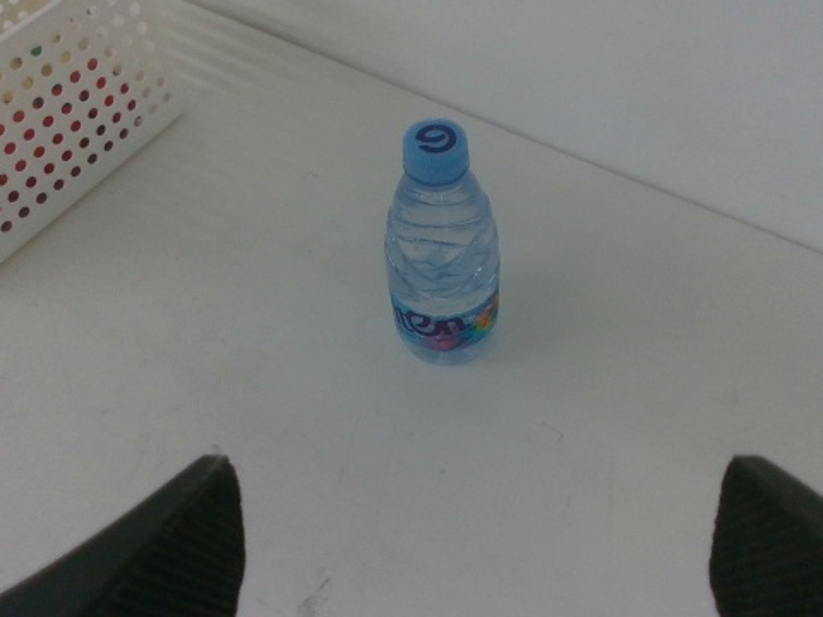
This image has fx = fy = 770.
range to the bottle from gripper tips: 11 inches
